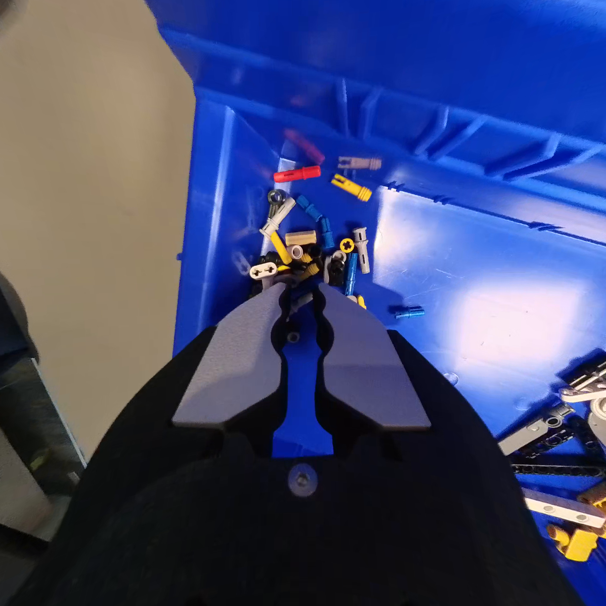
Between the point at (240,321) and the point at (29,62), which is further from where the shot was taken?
the point at (29,62)
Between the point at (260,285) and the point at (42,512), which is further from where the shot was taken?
the point at (42,512)
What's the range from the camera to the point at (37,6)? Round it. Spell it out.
thirteen centimetres
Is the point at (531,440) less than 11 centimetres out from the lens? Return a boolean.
false
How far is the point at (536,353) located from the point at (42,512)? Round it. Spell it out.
two hundred seventy-one centimetres
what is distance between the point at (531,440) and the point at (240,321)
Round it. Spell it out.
nineteen centimetres
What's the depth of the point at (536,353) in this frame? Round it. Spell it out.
fourteen centimetres
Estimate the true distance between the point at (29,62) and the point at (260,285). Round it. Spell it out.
eighteen centimetres
